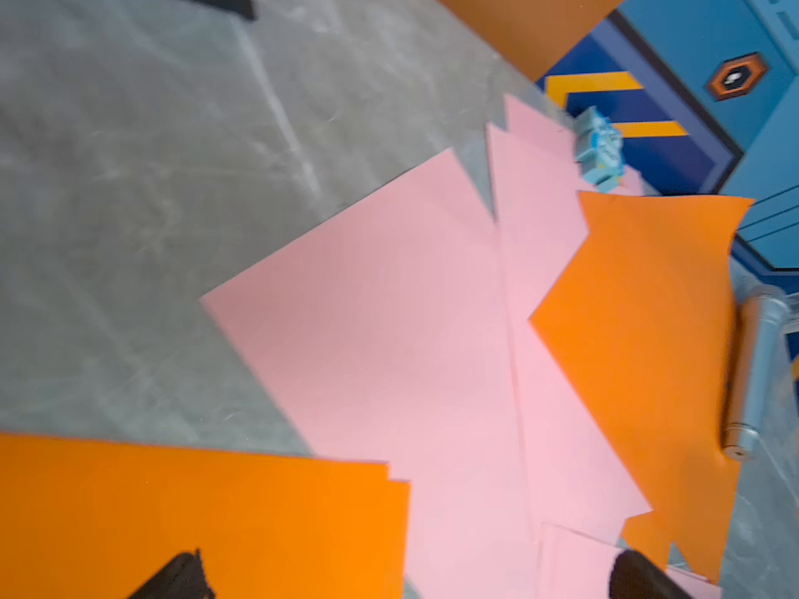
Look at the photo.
At full length, the small blue toy measures close to 7.8 cm.
